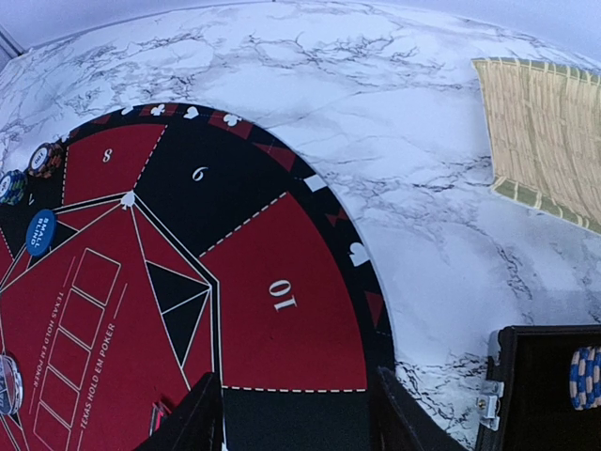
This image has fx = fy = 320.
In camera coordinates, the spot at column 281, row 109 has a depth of 0.26 m.
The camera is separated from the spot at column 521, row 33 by 0.26 m.
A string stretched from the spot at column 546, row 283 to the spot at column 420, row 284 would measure 0.10 m.
